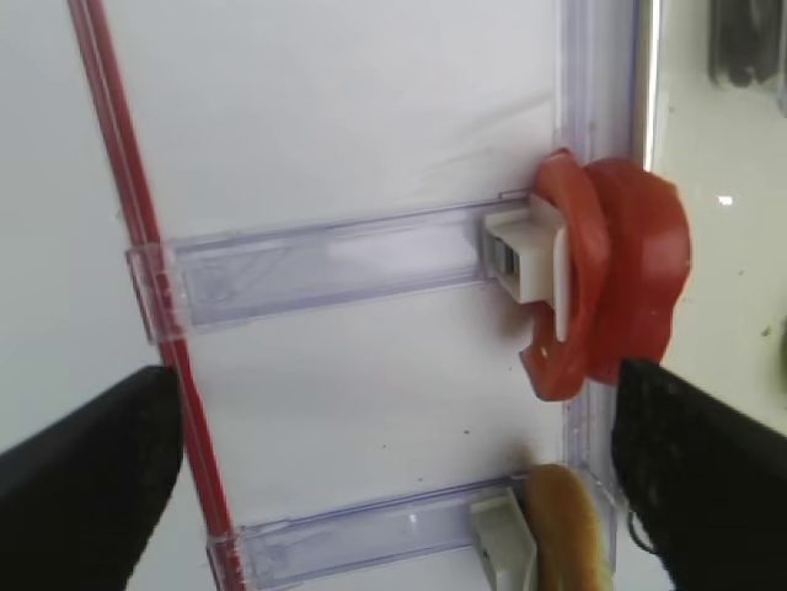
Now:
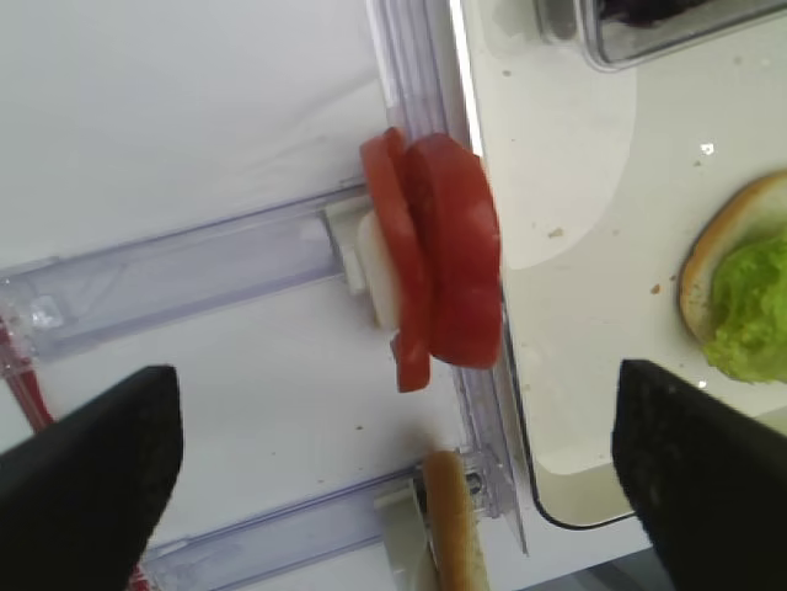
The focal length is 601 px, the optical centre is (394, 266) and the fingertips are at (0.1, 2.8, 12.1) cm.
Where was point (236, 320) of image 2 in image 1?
[376, 315]
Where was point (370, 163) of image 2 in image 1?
[565, 179]
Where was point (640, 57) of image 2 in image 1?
out of view
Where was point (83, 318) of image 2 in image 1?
[241, 294]
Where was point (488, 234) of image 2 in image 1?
[678, 260]
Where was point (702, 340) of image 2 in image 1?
out of view
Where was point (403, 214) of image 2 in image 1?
[601, 231]
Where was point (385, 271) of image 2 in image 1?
[566, 282]
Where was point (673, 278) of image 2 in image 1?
[781, 323]
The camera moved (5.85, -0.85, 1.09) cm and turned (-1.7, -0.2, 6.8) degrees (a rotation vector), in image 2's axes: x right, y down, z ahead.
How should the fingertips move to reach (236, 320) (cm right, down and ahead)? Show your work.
Match in image 1: (376, 315)
Lens distortion: small
With the camera's turn undone = (376, 315) rotated by (1.7, 0.2, -6.8) degrees = (383, 299)
Disparity in x = 383 − 236 = 147 px
Pixels from centre = 383 − 394 = -11 px
Depth = (focal length × move right − pixels from centre × move ahead) / disparity = (601 × 5.85 − (-11) × 1.09) / 147 = (3515.85 − (-11.99)) / 147 = 3527.84 / 147 = 24.0 cm
Right of the camera = (x − centre x) × depth / focal length = (236 − 394) × 24.0 / 601 = -6.3 cm
Down from the camera = (y − centre y) × depth / focal length = (320 − 266) × 24.0 / 601 = 2.2 cm
From the fingertips = (right, down, depth) − fingertips = (-6.3, 2.2, 24.0) − (0.1, 2.8, 12.1) = (-6.4, -0.6, 11.9) cm
Would closing now pinch that exact spot? no
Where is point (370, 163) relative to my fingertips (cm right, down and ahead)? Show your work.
Match in image 1: (565, 179)
Lens distortion: small
With the camera's turn undone = (565, 179) rotated by (1.7, 0.2, -6.8) degrees = (556, 141)
Disparity in x = 556 − 370 = 186 px
Pixels from centre = 556 − 394 = 162 px
Depth = (focal length × move right − pixels from centre × move ahead) / disparity = (601 × 5.85 − 162 × 1.09) / 186 = (3515.85 − 176.58) / 186 = 3339.27 / 186 = 18.0 cm
Right of the camera = (x − centre x) × depth / focal length = (370 − 394) × 18.0 / 601 = -0.7 cm
Down from the camera = (y − centre y) × depth / focal length = (163 − 266) × 18.0 / 601 = -3.1 cm
From the fingertips = (right, down, depth) − fingertips = (-0.7, -3.1, 18.0) − (0.1, 2.8, 12.1) = (-0.8, -5.9, 5.9) cm
Would closing now pinch that exact spot? no
